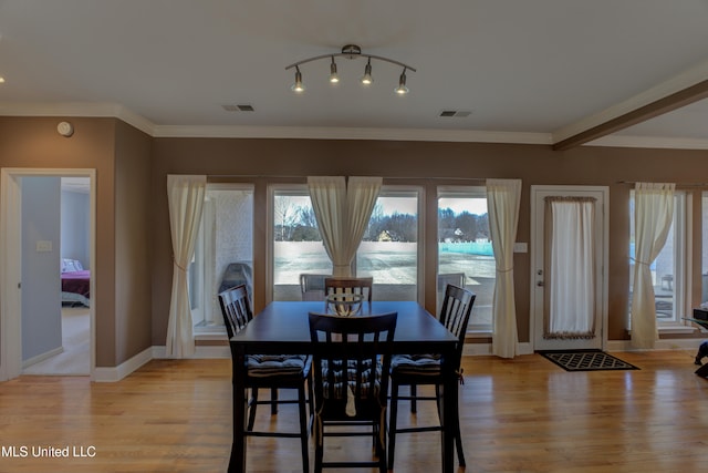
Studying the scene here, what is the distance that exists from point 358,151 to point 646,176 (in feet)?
11.6

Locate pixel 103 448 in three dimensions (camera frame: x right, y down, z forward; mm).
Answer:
(-1682, 1418, 2420)

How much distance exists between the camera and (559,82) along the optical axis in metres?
2.88

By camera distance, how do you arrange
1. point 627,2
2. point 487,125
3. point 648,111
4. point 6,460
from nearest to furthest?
1. point 627,2
2. point 6,460
3. point 648,111
4. point 487,125

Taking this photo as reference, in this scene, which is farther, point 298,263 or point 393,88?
point 298,263

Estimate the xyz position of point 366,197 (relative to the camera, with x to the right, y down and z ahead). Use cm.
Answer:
(14, -44, 411)

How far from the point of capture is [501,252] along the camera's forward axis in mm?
4219

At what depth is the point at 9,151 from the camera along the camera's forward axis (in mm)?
3428

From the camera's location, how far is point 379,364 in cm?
276

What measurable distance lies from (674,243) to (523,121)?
2.68 meters

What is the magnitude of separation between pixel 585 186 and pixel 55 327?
6.41 m

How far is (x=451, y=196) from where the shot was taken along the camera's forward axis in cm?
435

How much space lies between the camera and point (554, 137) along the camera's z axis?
4250 millimetres

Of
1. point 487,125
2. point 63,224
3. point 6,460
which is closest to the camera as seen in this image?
point 6,460

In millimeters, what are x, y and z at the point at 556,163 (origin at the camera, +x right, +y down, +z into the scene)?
(2441, -878, 4336)

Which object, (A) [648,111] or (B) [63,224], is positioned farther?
(B) [63,224]

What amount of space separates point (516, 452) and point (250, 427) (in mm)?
1816

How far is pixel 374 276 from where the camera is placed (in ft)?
14.1

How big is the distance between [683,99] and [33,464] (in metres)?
5.18

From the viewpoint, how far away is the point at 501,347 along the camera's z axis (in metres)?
4.17

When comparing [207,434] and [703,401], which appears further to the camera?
[703,401]

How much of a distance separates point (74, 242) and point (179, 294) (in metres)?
6.34

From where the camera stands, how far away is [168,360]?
4.06 metres
